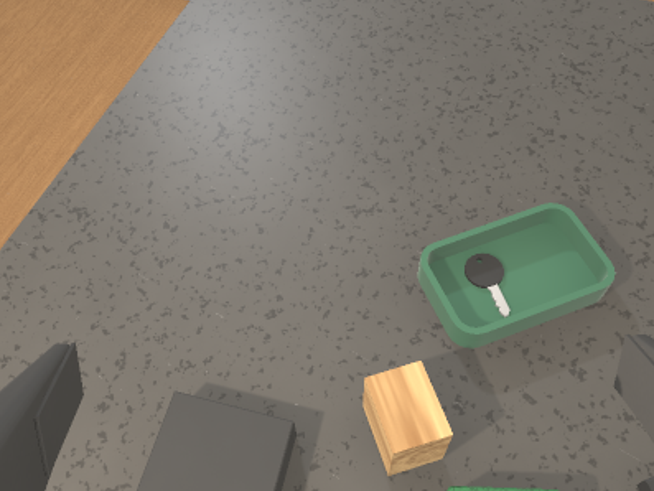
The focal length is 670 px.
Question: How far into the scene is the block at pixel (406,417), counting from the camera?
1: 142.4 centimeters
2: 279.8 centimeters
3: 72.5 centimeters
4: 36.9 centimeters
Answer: 4: 36.9 centimeters

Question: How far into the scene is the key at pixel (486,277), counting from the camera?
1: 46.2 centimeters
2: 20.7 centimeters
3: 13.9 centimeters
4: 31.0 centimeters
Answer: 1: 46.2 centimeters

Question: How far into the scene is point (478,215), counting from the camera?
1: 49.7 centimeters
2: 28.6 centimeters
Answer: 1: 49.7 centimeters

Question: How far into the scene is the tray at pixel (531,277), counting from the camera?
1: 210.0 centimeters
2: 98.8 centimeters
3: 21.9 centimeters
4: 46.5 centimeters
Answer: 4: 46.5 centimeters

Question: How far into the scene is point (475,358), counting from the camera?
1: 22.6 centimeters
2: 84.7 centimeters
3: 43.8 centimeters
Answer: 3: 43.8 centimeters

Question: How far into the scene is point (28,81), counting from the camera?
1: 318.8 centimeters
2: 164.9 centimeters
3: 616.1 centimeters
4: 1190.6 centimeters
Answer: 2: 164.9 centimeters

